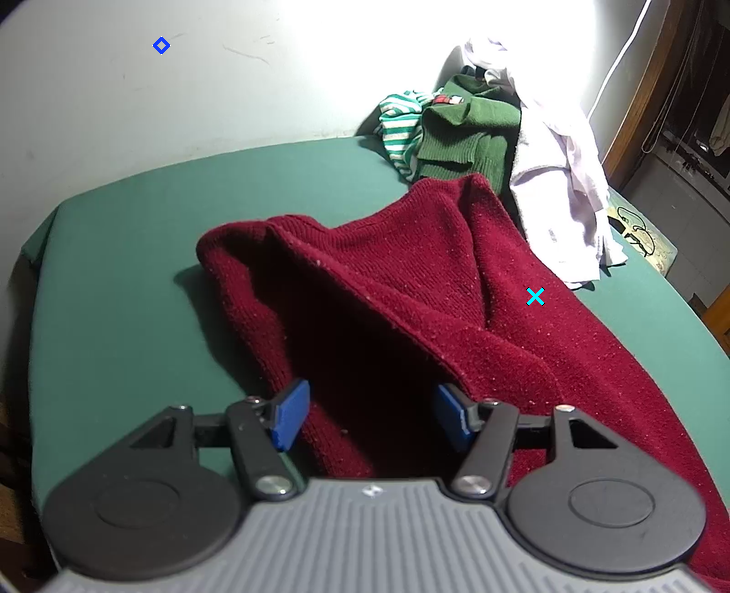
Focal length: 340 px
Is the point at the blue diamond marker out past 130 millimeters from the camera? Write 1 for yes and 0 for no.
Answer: 1
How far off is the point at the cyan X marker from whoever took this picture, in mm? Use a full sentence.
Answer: From the lens, the point at the cyan X marker is about 262 millimeters away.
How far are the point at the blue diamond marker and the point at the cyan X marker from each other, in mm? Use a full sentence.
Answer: The real-world distance between the point at the blue diamond marker and the point at the cyan X marker is approximately 446 millimeters.
